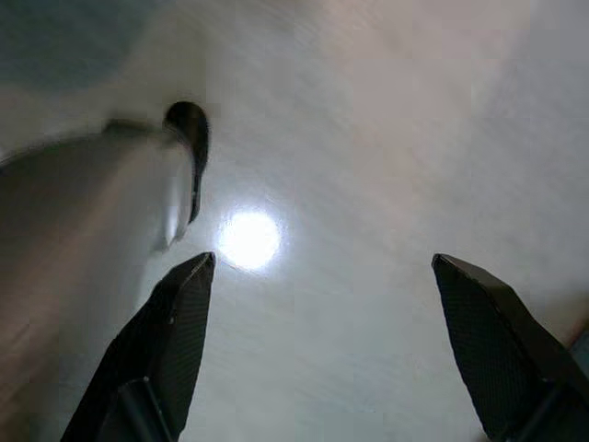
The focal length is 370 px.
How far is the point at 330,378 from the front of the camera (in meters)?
0.729

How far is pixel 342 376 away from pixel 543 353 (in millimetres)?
723

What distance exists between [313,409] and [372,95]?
2.012 feet

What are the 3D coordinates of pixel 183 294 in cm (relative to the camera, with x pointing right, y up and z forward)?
(-2.5, -1.8, 8.6)

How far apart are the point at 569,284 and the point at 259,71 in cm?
76.3

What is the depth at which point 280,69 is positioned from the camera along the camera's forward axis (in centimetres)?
55.7

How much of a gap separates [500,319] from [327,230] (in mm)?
538

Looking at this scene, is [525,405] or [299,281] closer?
[525,405]

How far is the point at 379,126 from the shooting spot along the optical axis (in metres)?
0.595

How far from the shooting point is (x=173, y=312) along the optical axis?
0.080 meters

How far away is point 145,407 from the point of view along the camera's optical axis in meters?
0.069

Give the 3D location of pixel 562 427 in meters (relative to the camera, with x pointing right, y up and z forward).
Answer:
(0.051, -0.040, 0.071)

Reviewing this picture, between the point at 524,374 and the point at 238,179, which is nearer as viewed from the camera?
the point at 524,374

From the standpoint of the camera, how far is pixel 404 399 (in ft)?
2.528

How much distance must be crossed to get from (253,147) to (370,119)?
0.189 m

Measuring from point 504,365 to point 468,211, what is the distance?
2.125ft

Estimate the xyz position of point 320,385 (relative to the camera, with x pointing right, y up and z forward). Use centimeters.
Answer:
(5.3, -33.5, 73.3)

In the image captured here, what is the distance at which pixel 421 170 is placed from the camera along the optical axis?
0.625 metres

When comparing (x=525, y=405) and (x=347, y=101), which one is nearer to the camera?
(x=525, y=405)

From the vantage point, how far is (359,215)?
2.035ft

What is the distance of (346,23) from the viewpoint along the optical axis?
55.6cm
